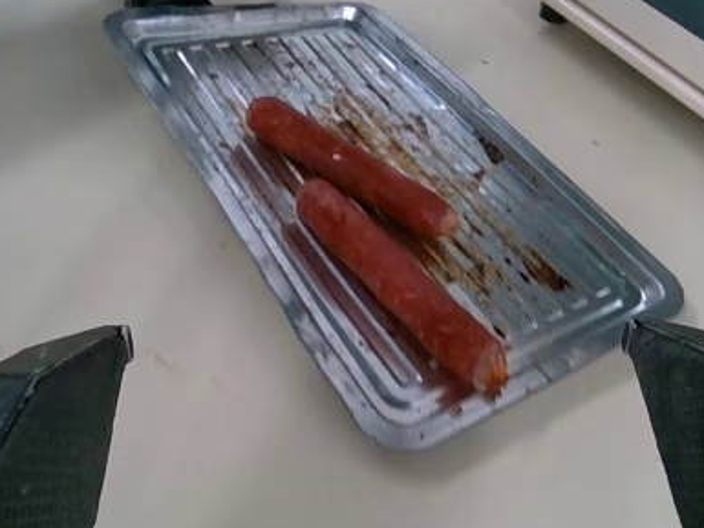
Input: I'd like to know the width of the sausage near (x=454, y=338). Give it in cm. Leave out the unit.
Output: 1.8
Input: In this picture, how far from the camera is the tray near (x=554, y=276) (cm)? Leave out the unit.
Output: 28.7
